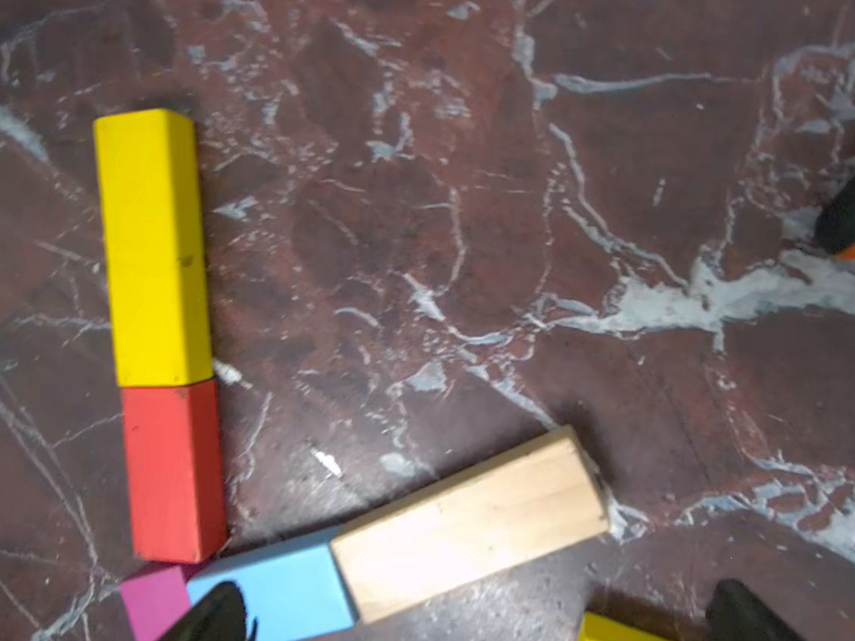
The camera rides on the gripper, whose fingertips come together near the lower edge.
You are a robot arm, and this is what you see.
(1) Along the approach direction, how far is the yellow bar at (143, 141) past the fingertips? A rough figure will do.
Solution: The yellow bar at (143, 141): 122 millimeters.
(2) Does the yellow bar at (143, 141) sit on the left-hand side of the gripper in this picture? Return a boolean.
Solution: true
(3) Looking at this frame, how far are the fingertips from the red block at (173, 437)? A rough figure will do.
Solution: Roughly 141 millimeters.
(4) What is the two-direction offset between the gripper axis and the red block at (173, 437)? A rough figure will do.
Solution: You'd move 109 millimeters left and 32 millimeters down.
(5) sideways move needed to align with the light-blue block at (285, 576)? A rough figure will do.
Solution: Maybe 67 millimeters left.
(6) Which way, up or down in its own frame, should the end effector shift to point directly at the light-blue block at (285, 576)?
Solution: The gripper should go down.
